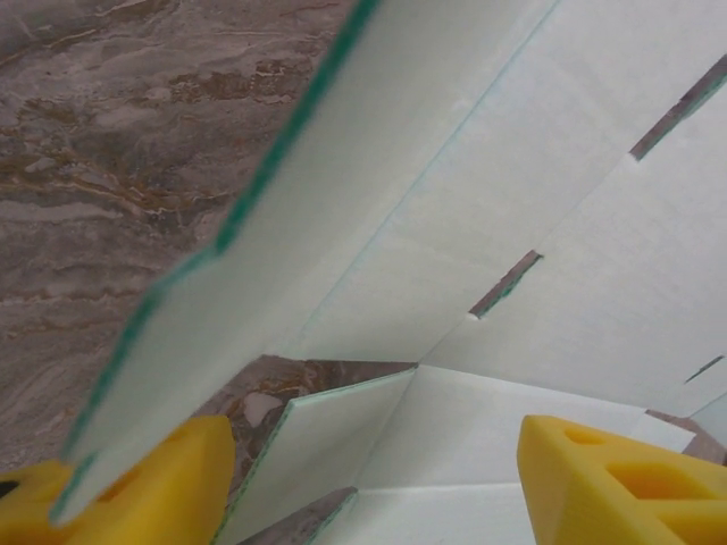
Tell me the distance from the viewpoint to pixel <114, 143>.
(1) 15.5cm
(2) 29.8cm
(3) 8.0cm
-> 2
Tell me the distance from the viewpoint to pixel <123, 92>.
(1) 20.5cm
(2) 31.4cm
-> 2
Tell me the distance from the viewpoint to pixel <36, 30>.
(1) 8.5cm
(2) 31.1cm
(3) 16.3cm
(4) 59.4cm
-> 2
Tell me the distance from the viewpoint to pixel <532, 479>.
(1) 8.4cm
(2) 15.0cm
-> 1
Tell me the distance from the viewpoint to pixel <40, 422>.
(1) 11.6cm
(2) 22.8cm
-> 2
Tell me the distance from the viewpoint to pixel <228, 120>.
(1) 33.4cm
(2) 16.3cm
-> 1
